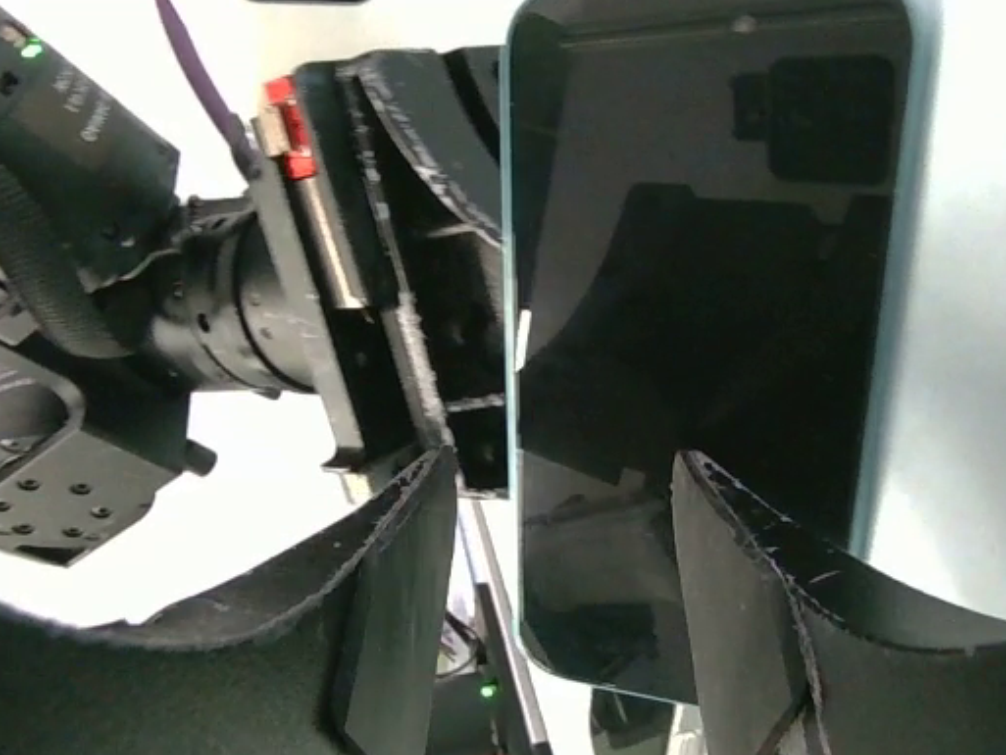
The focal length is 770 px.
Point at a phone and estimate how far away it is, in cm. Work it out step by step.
Location: (704, 128)
Opposite edges: (509, 340), (879, 334)
Size in the image = √((879 − 509)² + (340 − 334)²) = 370 px
Real size ≈ 6.8 cm
Distance = focal length × real size / size in the image = 770 × 6.8 / 370 = 14.2 cm
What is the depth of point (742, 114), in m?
0.129
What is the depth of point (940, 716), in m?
0.048
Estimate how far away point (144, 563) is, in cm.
76.4
